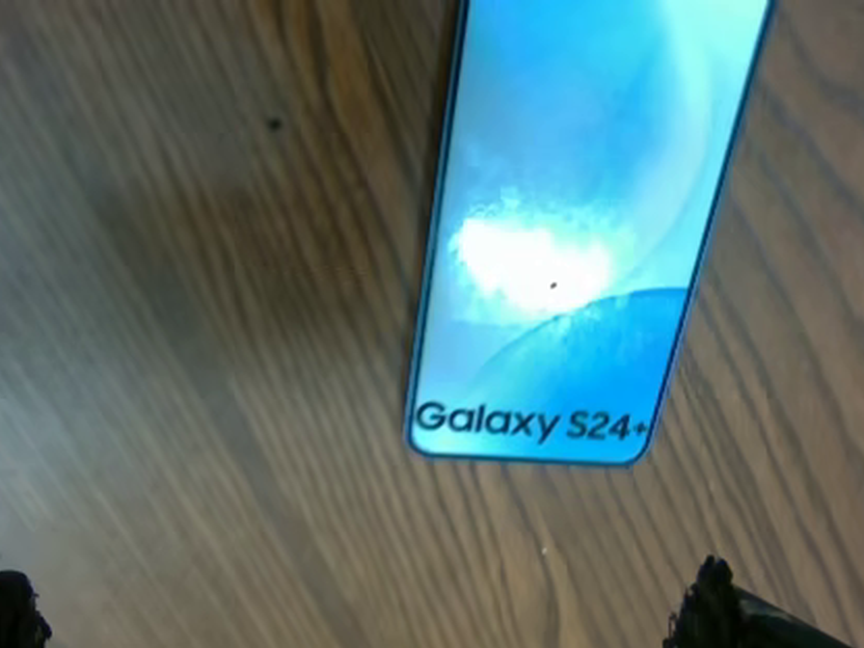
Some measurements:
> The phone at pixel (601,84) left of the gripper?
no
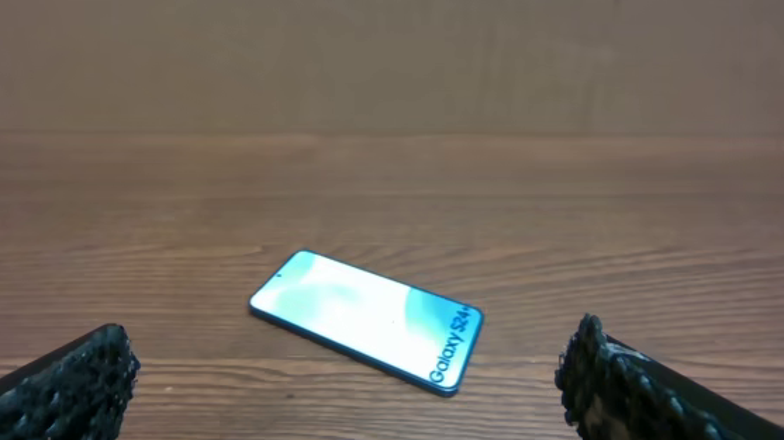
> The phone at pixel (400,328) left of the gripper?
no
